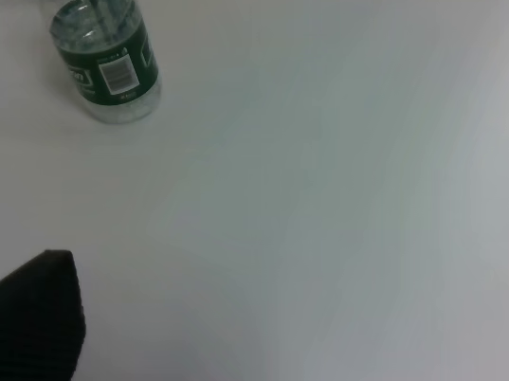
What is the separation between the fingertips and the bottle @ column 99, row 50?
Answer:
273 mm
